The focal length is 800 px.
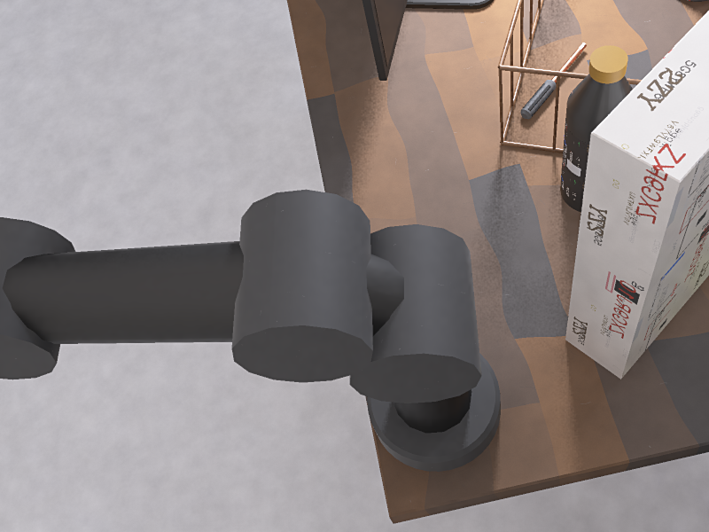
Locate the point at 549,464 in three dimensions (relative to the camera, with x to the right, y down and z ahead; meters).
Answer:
(0.168, 0.171, 0.688)

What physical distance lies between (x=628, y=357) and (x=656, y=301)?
0.077m

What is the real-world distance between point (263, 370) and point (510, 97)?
48.4 cm

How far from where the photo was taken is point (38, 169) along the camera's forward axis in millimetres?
2004

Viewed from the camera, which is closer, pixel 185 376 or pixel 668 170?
pixel 668 170

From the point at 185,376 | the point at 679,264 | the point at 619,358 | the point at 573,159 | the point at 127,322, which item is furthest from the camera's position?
the point at 185,376

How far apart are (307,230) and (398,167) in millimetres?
392

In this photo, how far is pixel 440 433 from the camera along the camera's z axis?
682 mm

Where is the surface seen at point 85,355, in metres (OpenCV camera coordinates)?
(-0.576, 0.193, 1.711)

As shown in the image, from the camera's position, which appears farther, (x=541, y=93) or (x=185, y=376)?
(x=185, y=376)

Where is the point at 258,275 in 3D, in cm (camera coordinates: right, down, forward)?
(-5.9, 0.6, 49.3)

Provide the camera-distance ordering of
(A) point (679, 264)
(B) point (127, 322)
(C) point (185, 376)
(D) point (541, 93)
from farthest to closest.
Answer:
(C) point (185, 376), (D) point (541, 93), (A) point (679, 264), (B) point (127, 322)

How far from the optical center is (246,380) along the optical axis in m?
1.615

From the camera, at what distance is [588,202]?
21.28 inches

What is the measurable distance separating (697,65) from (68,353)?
1.514 metres

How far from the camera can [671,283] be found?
2.039 feet

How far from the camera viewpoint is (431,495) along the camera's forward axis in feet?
2.271

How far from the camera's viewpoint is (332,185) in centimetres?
87.5

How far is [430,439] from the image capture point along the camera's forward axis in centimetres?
68.1

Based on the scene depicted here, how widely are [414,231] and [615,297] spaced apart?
177 mm

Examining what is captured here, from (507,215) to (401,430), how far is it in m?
0.259

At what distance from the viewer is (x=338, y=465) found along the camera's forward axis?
149.5cm

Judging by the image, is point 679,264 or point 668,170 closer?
point 668,170
